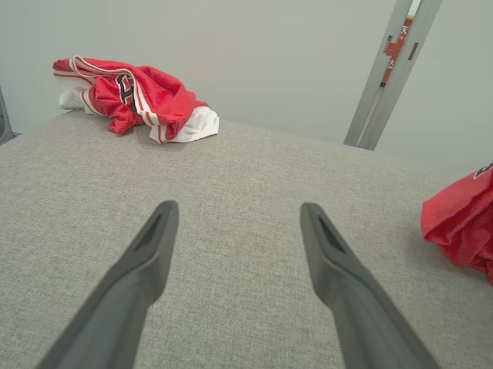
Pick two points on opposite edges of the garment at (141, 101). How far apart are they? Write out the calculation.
Real size: about 23.8 cm
Edges: (59, 84), (218, 118)
Size in pixels = sqrt((218 - 59)^2 + (118 - 84)^2) = 163 px
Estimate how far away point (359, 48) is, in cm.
65.0
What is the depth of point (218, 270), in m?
0.227
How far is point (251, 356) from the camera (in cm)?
18.3
